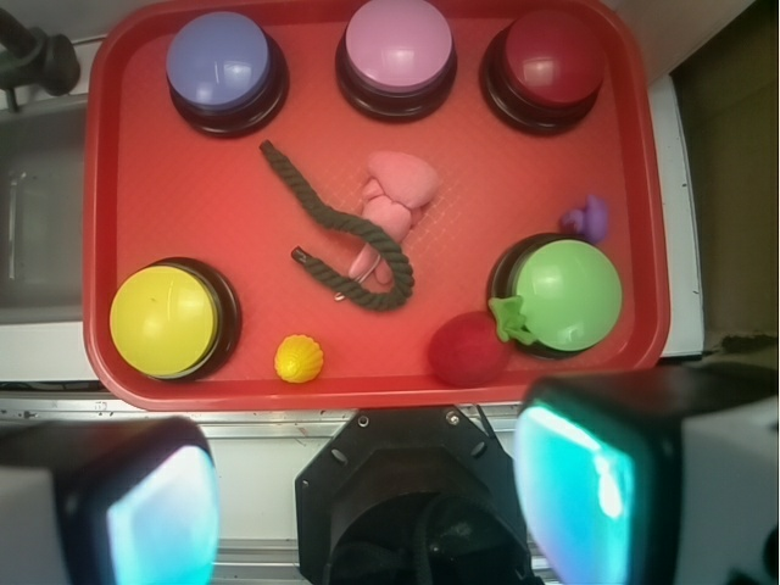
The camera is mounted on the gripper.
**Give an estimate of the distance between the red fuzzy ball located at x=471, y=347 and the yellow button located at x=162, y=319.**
19.9 cm

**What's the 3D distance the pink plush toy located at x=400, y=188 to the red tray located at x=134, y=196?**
19.6 cm

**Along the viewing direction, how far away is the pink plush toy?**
26.0 cm

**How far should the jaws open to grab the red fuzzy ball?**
4.9 cm

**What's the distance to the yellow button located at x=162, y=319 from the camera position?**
25.2 cm

